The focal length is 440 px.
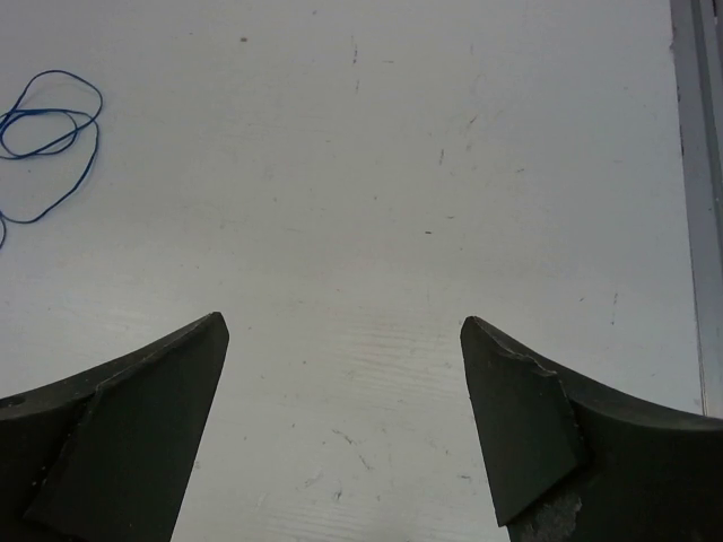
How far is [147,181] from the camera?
14.94 inches

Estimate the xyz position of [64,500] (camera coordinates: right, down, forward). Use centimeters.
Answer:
(-4.6, 3.5, 6.8)

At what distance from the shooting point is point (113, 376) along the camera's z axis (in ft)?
0.294

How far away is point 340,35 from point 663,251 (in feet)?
1.083

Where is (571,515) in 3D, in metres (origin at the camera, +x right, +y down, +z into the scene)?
(0.038, 0.043, 0.079)

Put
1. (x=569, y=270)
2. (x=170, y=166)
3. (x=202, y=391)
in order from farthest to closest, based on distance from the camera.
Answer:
1. (x=170, y=166)
2. (x=569, y=270)
3. (x=202, y=391)

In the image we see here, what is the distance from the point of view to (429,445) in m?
0.292

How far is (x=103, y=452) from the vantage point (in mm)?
78

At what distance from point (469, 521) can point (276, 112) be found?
0.351 metres

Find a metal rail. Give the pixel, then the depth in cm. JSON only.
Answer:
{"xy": [700, 169], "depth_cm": 34.3}

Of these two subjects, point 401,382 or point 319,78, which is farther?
point 319,78

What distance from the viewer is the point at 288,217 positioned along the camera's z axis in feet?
1.168

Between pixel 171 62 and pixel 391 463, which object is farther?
pixel 171 62

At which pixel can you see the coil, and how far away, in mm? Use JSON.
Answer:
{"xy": [51, 73], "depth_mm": 429}

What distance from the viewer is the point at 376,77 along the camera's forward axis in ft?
1.286

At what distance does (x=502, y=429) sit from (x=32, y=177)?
1.484 ft

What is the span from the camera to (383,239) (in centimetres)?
34.2

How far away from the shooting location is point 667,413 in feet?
0.242

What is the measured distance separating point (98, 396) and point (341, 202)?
11.45 inches
